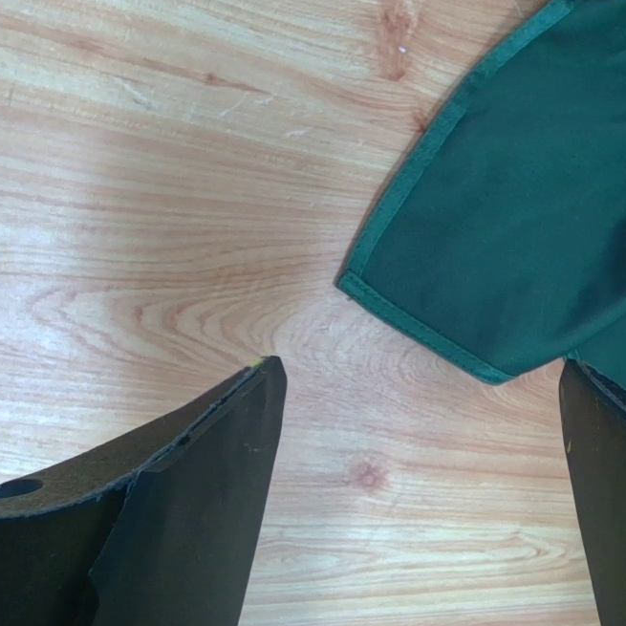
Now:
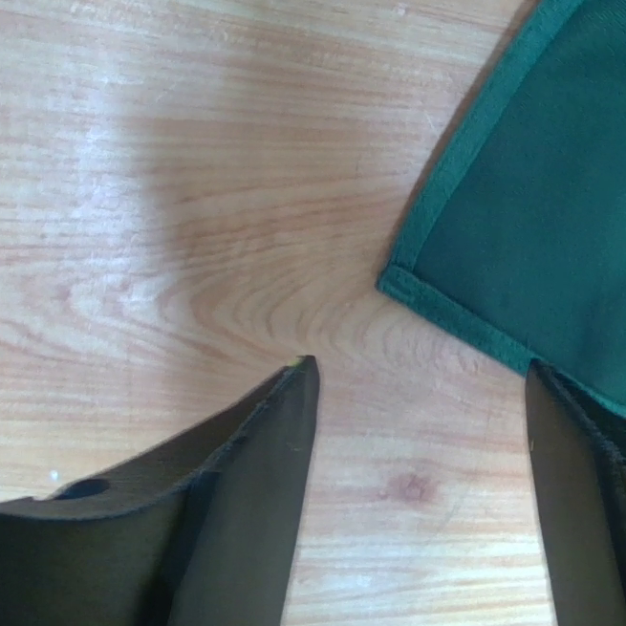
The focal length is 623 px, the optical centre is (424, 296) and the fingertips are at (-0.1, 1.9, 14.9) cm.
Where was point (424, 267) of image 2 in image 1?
[370, 278]
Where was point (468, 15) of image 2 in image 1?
[375, 140]
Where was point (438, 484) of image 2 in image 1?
[386, 472]
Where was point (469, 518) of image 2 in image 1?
[410, 504]
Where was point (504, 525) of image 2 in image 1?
[437, 512]
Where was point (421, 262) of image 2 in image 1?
[368, 274]
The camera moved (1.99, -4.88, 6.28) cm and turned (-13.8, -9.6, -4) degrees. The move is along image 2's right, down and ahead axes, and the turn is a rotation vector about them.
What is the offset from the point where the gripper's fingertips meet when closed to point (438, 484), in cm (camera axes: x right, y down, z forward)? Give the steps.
Match in image 1: (386, 472)
Lens distortion: small
Without the rotation = (386, 472) rotated by (13.8, 9.6, 4) degrees = (484, 318)
Shift in y = 318 - 484 = -166 px
Pixels from centre = 318 - 296 = 22 px
Depth = (focal length * move down - pixels from centre * move ahead) / shift = (623 * (-4.88) - 22 * 6.28) / (-166) = (-3040.24 - 138.16) / (-166) = -3178.4 / (-166) = 19.1 cm
Right of the camera = (x - centre x) * depth / focal length = (438 - 424) * 19.1 / 623 = 0.4 cm
Down from the camera = (y - centre y) * depth / focal length = (484 - 296) * 19.1 / 623 = 5.8 cm
Offset = (right, down, depth) - fingertips = (0.4, 5.8, 19.1) - (-0.1, 1.9, 14.9) = (0.5, 3.9, 4.2) cm
Between the fingers? no
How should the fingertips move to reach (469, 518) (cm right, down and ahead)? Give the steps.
Match in image 1: (410, 504)
Lens distortion: small
Without the rotation = (410, 504) rotated by (13.8, 9.6, 4) degrees = (505, 350)
Shift in y = 350 - 518 = -168 px
Pixels from centre = 350 - 296 = 54 px
Depth = (focal length * move down - pixels from centre * move ahead) / shift = (623 * (-4.88) - 54 * 6.28) / (-168) = (-3040.24 - 339.12) / (-168) = -3379.36 / (-168) = 20.1 cm
Right of the camera = (x - centre x) * depth / focal length = (469 - 424) * 20.1 / 623 = 1.5 cm
Down from the camera = (y - centre y) * depth / focal length = (518 - 296) * 20.1 / 623 = 7.2 cm
Offset = (right, down, depth) - fingertips = (1.5, 7.2, 20.1) - (-0.1, 1.9, 14.9) = (1.6, 5.3, 5.2) cm
Between the fingers? no
